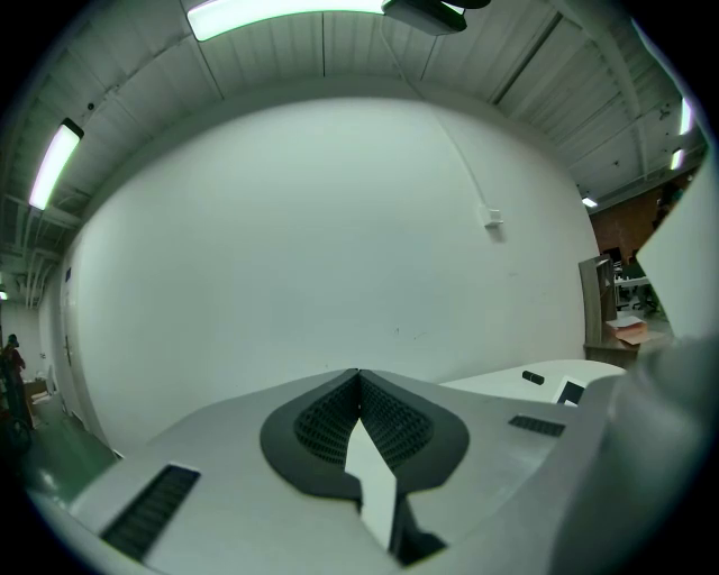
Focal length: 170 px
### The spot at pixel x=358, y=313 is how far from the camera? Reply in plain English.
Around 20.6 inches.

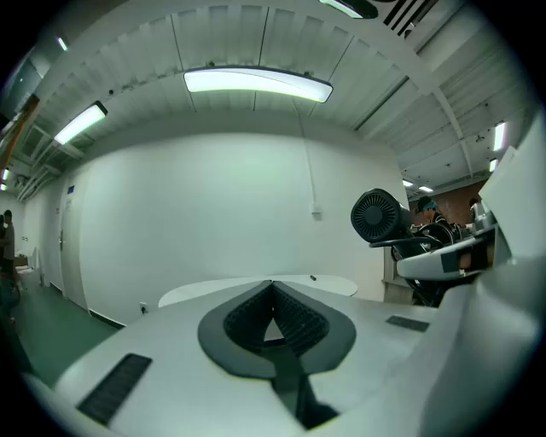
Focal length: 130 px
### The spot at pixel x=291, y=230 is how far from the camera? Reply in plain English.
Around 45.1 inches.

